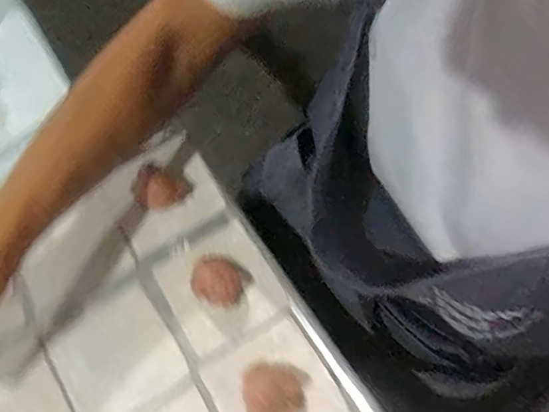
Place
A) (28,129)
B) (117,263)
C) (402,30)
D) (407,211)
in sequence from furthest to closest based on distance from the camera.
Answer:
1. (28,129)
2. (117,263)
3. (407,211)
4. (402,30)

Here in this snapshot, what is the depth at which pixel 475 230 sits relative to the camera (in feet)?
0.852

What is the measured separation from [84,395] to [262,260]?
15.5cm

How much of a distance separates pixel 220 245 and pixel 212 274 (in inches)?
1.50

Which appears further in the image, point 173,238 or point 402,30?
point 173,238

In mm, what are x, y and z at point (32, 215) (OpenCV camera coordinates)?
(-148, 6, 310)

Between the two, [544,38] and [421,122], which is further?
[421,122]

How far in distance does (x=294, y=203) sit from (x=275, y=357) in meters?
0.136

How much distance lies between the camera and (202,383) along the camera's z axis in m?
0.350

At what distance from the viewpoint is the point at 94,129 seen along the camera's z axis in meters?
0.328

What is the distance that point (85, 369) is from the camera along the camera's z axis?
1.168ft

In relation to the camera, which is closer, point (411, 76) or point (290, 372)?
point (411, 76)

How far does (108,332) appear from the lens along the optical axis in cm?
36.8

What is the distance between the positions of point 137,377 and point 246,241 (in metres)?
0.126

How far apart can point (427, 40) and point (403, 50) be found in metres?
0.014

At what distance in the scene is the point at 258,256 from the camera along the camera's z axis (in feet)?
1.281

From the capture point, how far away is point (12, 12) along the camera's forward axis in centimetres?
51.2

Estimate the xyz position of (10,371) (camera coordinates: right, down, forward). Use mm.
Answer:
(-184, 116, 353)

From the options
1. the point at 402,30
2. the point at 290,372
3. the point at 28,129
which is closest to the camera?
the point at 402,30

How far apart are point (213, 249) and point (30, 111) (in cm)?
22.1

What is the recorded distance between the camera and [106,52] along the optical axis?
34.0cm

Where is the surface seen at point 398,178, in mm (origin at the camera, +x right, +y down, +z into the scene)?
(76, -17, 310)

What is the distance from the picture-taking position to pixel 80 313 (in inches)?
14.69
